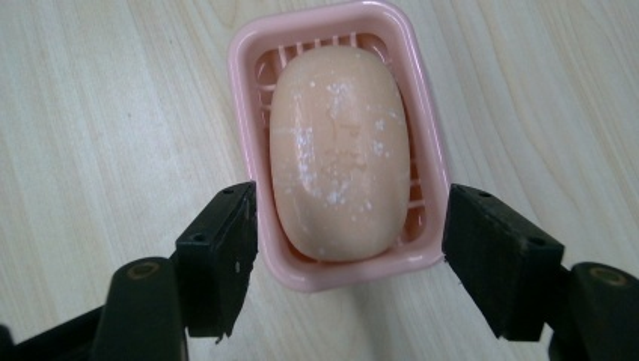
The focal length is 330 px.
<question>How long does the peach oval soap bar at pixel (x=339, y=157) measure from end to end? Measure in cm. Digits only.</question>
<answer>8.8</answer>
<question>Depth-wise, the peach oval soap bar at pixel (x=339, y=157) or the pink soap dish at pixel (x=366, y=26): which comes first?</question>
<answer>peach oval soap bar</answer>
<question>I need the width of the peach oval soap bar at pixel (x=339, y=157). Measure in cm. Digits only.</question>
<answer>5.7</answer>
